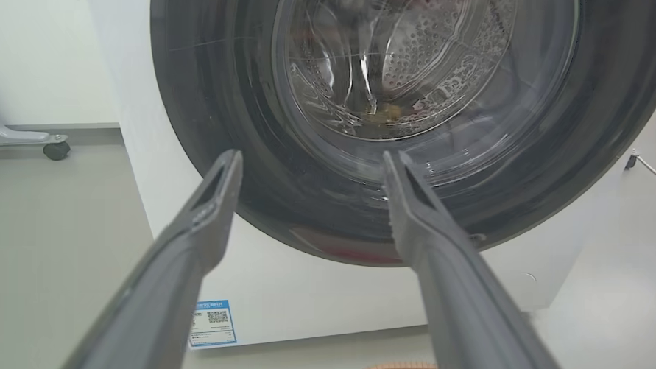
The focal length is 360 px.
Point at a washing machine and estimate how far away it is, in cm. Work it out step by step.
Pixel: (350, 13)
Edges: (118, 108), (654, 108)
Size in the image = 654 - 118 = 536 px
Physical size ~ 55.9 cm
Depth = focal length * physical size / size in the image = 360 * 55.9 / 536 = 37.5 cm
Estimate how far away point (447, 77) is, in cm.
40.6
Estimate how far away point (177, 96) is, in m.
0.336
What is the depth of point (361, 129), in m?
0.425
